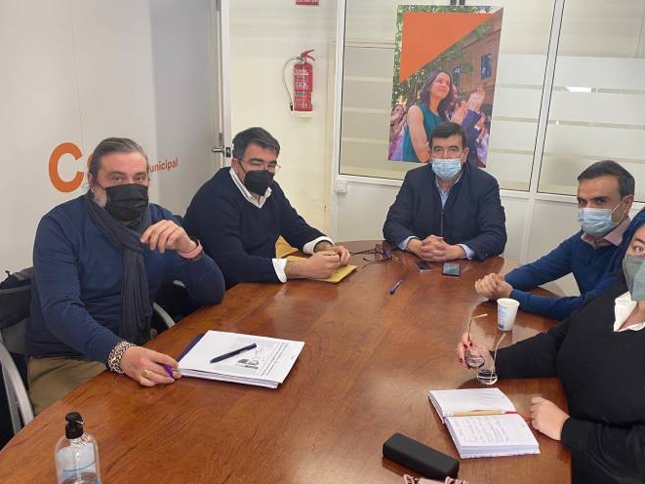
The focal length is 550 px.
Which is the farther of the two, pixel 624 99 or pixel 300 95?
pixel 300 95

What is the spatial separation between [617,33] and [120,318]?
126 inches

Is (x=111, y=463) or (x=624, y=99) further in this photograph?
(x=624, y=99)

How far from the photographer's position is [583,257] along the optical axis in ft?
6.87

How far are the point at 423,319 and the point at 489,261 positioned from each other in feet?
2.89

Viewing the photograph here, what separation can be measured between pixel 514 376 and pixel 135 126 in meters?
2.66

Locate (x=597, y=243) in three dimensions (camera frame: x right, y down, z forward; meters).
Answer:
(1.03, 0.01, 2.02)

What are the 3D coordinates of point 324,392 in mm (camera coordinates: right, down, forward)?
(5, 375, 1366)

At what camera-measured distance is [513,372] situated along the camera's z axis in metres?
1.49

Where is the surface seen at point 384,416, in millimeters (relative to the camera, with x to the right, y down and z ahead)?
(146, 408, 1281)

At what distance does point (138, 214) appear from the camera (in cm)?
184

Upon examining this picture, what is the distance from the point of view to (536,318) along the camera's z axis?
1906 millimetres

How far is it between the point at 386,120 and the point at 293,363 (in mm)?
2723

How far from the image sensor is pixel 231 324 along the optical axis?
175cm

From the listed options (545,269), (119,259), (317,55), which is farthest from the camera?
(317,55)

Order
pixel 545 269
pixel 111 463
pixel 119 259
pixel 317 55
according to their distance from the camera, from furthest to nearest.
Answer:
1. pixel 317 55
2. pixel 545 269
3. pixel 119 259
4. pixel 111 463

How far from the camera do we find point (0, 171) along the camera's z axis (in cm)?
245

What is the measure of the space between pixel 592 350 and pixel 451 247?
120 cm

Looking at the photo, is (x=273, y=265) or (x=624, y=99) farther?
(x=624, y=99)

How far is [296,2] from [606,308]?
3797mm

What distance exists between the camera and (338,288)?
6.95 feet

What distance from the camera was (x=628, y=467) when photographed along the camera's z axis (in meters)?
1.14

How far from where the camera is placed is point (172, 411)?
127 centimetres
